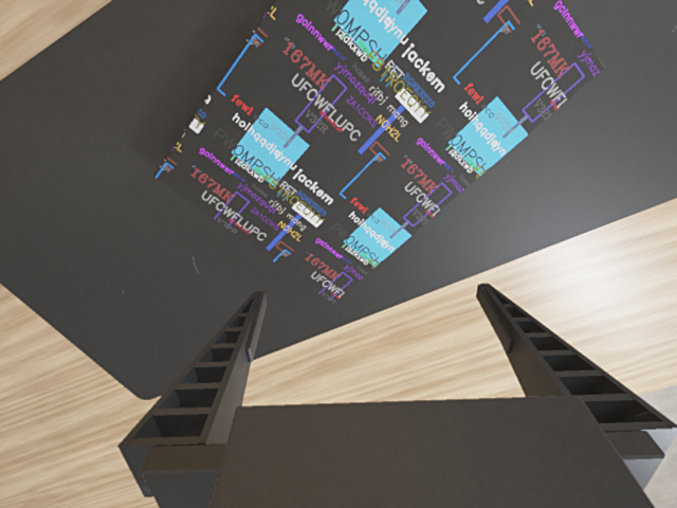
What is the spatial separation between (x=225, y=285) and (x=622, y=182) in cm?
27.7

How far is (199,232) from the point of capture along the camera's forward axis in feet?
0.858

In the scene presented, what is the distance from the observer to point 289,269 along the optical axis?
25.7 centimetres

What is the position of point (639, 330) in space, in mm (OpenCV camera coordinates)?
(246, 63, 313)

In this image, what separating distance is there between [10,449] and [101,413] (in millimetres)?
126

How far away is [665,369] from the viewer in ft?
1.107

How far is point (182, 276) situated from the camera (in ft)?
0.921

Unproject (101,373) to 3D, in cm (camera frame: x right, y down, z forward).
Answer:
(-20.8, 10.4, 33.5)

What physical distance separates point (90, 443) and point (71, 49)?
373mm

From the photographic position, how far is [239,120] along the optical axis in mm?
206

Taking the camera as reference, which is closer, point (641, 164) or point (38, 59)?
point (38, 59)

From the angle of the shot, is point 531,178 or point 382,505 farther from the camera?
point 531,178

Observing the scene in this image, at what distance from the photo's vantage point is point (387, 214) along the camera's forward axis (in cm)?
23.6

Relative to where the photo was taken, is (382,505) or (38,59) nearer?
(382,505)

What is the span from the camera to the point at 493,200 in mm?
250

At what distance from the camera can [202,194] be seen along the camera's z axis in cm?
22.8

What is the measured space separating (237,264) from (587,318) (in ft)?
0.908
